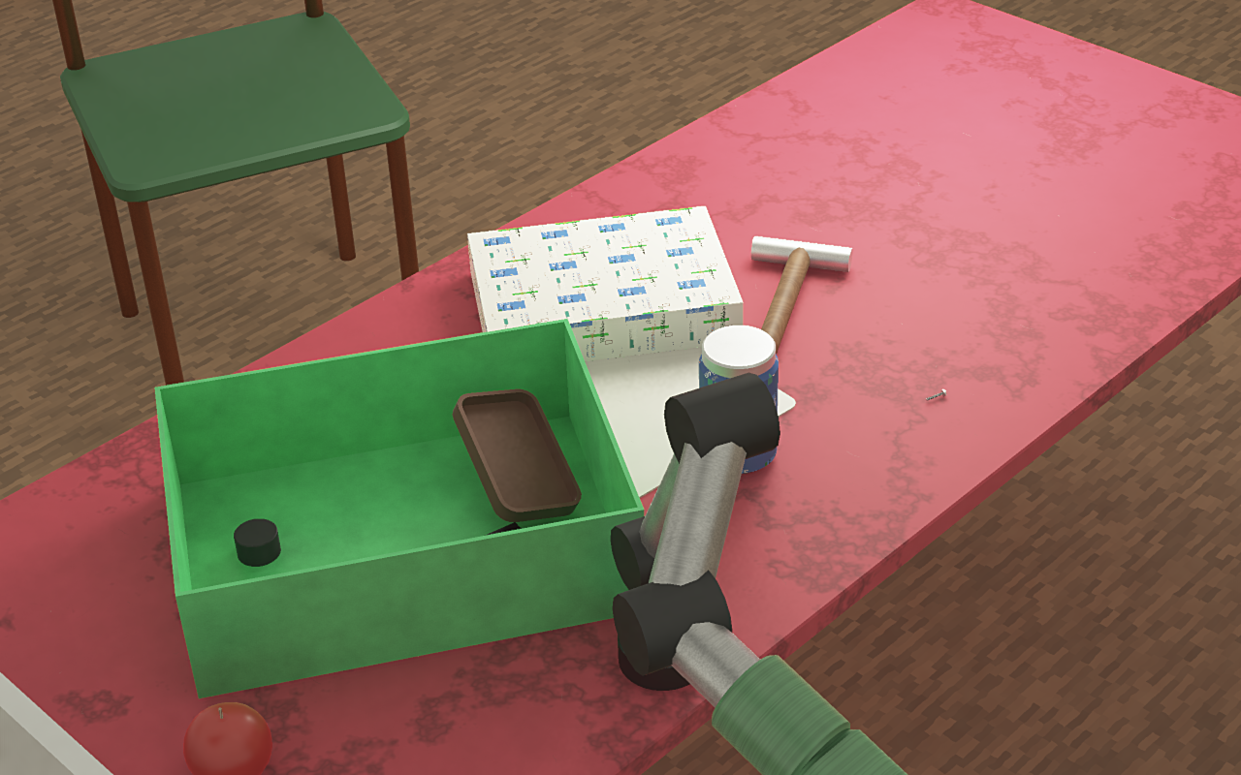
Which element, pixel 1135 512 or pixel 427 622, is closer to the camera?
pixel 427 622

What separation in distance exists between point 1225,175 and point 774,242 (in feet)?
1.873

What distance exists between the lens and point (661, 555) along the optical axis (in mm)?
1394

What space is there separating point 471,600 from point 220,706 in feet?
0.772

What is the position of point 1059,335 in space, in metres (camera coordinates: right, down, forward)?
(0.465, -0.055, 2.101)

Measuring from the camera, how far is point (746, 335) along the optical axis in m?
1.889

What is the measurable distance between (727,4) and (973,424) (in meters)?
2.335

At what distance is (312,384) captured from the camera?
1.907 m

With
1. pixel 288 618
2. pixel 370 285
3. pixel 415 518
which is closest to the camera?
pixel 288 618

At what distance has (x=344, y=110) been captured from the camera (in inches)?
113.75

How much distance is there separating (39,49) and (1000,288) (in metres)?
2.572

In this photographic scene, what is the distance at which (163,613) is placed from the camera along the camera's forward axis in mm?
1799

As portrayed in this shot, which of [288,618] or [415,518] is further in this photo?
[415,518]

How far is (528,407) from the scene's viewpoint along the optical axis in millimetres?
1941

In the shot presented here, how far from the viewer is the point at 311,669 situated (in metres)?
1.721

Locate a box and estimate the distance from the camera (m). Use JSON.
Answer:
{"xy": [610, 281], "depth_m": 2.114}

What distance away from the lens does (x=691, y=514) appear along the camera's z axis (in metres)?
1.397

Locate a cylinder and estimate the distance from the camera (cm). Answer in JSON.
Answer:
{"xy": [257, 542], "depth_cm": 182.6}

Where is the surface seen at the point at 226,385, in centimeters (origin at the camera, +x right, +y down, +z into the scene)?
(-37.5, -0.2, 188.4)
